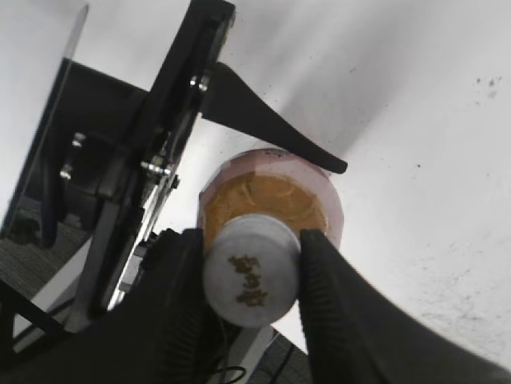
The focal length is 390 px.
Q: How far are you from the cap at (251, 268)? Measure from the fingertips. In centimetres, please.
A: Something like 1.1 centimeters.
